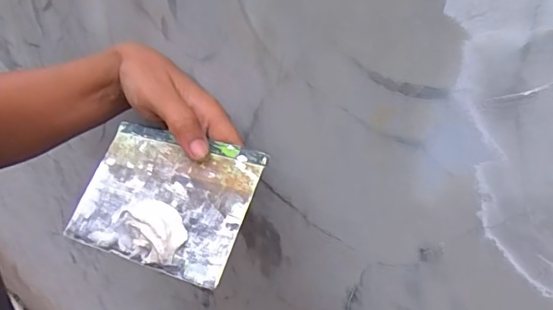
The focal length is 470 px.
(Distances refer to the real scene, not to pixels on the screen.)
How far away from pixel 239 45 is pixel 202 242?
5.10 inches

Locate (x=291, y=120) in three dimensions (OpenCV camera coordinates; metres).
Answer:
(0.010, -0.023, 0.308)

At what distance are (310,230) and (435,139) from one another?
13.5 centimetres

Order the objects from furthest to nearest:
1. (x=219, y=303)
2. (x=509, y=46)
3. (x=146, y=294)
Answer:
(x=146, y=294) → (x=219, y=303) → (x=509, y=46)

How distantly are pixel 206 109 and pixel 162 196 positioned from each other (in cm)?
6.5

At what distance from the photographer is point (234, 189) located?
0.296 metres

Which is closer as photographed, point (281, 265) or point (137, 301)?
point (281, 265)

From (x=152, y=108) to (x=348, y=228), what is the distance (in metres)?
0.154

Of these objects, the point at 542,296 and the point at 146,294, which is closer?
the point at 542,296

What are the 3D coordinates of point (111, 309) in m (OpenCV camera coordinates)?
(-0.287, 0.269, 0.822)

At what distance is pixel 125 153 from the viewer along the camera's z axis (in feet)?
1.091

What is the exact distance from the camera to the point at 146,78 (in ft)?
1.041

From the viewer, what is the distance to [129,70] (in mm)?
331

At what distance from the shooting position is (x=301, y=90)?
289mm

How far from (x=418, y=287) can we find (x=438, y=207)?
0.220ft

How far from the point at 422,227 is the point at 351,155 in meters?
0.059

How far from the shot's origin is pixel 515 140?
0.708ft

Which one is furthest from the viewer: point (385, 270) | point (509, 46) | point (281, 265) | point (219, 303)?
point (219, 303)

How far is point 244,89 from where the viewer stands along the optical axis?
326mm

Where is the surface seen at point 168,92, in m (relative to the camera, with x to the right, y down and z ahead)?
(-0.071, -0.041, 0.311)

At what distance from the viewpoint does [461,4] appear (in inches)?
7.98

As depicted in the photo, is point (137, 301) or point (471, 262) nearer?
point (471, 262)

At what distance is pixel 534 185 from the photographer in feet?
0.719
